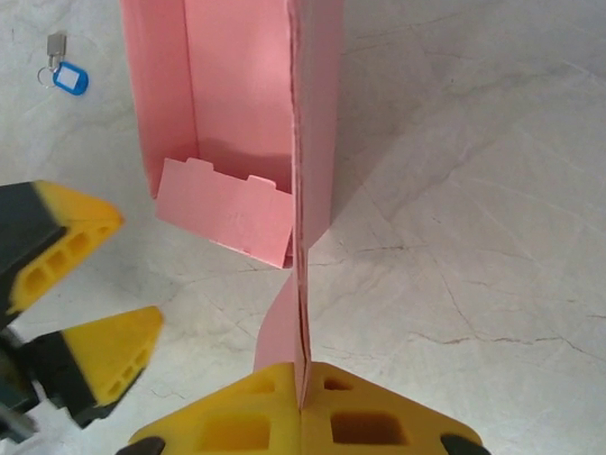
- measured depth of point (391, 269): 0.239 meters
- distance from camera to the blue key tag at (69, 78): 0.373 meters
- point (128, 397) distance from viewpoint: 0.343 meters
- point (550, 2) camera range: 0.201 meters
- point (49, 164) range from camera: 0.392 meters
